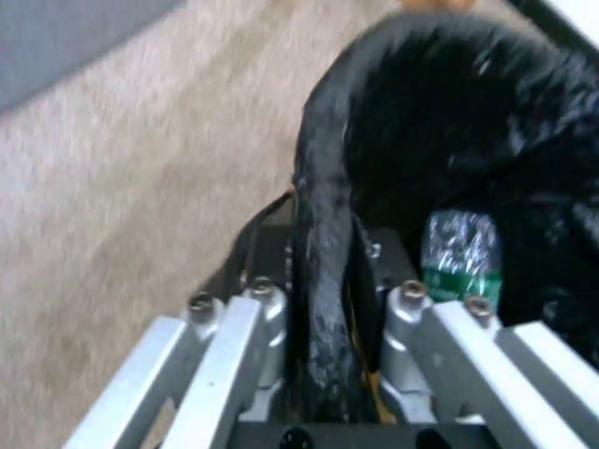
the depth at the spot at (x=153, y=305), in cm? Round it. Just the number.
32
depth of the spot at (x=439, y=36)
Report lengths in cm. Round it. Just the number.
15
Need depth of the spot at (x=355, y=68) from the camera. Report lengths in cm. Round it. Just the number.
13
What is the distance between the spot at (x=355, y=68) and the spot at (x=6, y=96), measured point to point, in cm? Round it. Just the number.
39
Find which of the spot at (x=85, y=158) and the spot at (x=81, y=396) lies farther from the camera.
spot at (x=85, y=158)
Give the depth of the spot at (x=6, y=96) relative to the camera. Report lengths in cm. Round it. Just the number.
32
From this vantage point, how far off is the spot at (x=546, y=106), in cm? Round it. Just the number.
17
